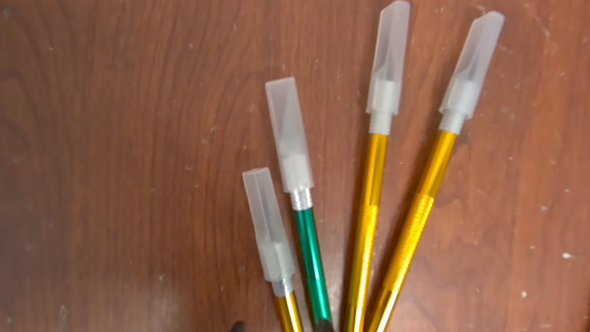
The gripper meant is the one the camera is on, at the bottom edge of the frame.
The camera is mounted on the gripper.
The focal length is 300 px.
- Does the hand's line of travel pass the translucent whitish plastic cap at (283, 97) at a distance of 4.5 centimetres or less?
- no
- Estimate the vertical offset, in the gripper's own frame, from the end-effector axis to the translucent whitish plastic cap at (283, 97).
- up by 5.7 centimetres
